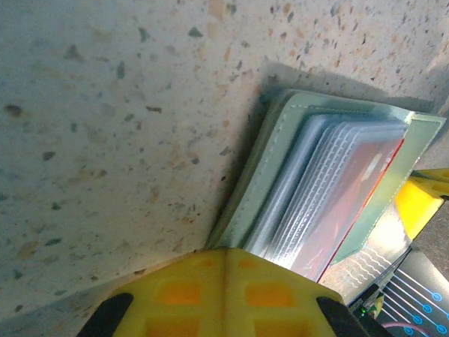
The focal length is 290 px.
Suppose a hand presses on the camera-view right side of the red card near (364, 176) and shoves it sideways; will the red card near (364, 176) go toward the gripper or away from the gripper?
toward the gripper
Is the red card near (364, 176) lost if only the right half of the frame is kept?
no
